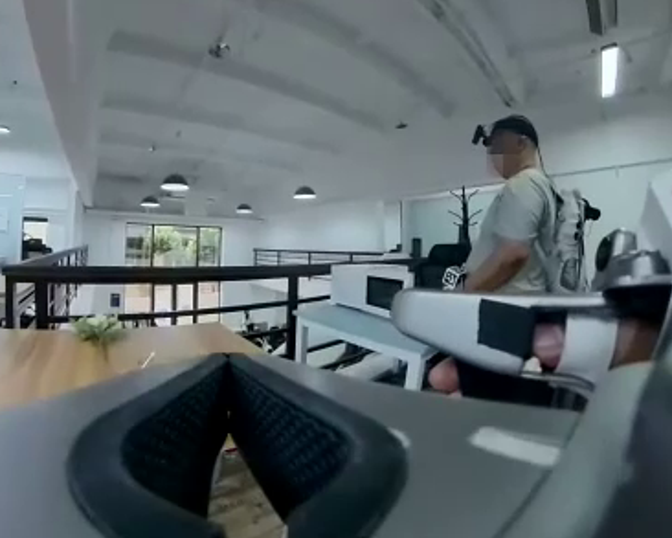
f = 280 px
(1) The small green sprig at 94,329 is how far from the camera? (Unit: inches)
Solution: 31.3
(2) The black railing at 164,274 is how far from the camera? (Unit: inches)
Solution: 47.5
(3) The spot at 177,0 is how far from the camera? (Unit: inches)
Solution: 68.6
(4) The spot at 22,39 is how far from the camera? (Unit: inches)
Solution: 46.6
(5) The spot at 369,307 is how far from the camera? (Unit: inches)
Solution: 68.7
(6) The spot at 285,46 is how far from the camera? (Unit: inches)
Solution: 115.6
